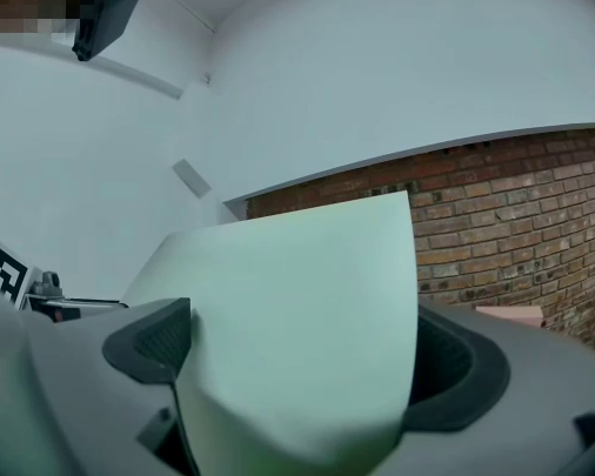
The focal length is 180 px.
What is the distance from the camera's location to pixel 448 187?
568 mm

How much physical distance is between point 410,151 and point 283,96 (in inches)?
23.83

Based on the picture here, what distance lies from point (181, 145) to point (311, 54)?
796 mm

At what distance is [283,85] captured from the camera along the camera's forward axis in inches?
26.29

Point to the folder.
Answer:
(296, 316)

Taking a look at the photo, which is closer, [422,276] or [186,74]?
[422,276]

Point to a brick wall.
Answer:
[545,223]

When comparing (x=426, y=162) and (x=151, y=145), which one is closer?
(x=426, y=162)

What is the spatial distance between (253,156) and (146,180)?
0.55 m

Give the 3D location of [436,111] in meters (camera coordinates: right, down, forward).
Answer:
(0.486, -0.415, 0.429)

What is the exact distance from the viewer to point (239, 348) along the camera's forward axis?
0.07 meters

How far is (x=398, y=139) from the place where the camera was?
0.51 meters

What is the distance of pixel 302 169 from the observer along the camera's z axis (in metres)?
0.68

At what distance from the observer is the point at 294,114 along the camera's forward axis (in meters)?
0.67

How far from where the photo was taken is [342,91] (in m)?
0.56

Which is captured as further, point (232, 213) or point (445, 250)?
point (232, 213)

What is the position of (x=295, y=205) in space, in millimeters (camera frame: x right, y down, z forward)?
(-8, -165, 883)

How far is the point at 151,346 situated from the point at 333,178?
0.82 meters

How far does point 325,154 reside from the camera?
2.080 feet
